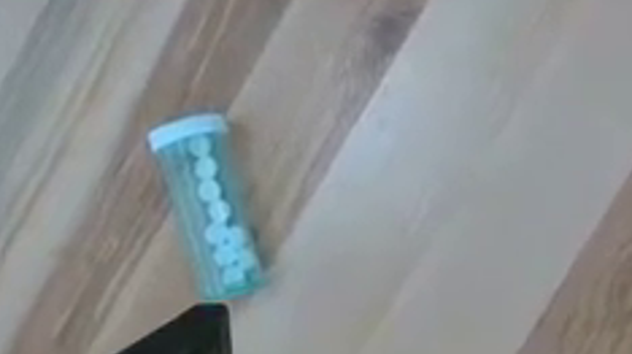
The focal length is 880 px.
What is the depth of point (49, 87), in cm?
33.7
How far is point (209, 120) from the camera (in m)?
0.300
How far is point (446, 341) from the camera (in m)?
0.296
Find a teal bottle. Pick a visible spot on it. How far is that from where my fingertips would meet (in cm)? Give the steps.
Where the fingertips would meet: pixel (440, 343), depth ≈ 11.0 cm
Teal bottle: pixel (206, 209), depth ≈ 30.5 cm
Forward = object depth − fingertip depth = 30.5 − 11.0 = 19.5 cm
Right of the fingertips ≈ -6.3 cm
Down from the fingertips ≈ -1.2 cm
Distance = √(forward² + right² + down²) = √(19.5² + (-6.3)² + (-1.2)²) = 20.5 cm
